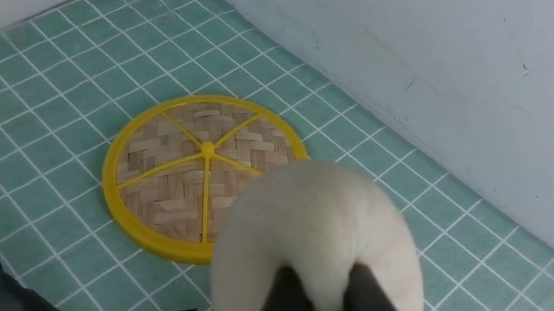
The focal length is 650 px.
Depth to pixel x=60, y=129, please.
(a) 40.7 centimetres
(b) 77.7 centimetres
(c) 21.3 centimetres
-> (b) 77.7 centimetres
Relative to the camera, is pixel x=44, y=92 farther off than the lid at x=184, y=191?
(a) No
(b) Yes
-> (b) Yes
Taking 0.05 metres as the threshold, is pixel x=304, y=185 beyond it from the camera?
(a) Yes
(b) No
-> (a) Yes
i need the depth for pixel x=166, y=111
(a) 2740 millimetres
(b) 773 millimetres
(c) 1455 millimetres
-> (b) 773 millimetres
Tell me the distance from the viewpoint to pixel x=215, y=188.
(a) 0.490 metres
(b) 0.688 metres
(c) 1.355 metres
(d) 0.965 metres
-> (b) 0.688 metres
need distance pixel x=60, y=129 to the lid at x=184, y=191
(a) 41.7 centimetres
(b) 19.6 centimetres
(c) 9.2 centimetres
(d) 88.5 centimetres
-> (b) 19.6 centimetres
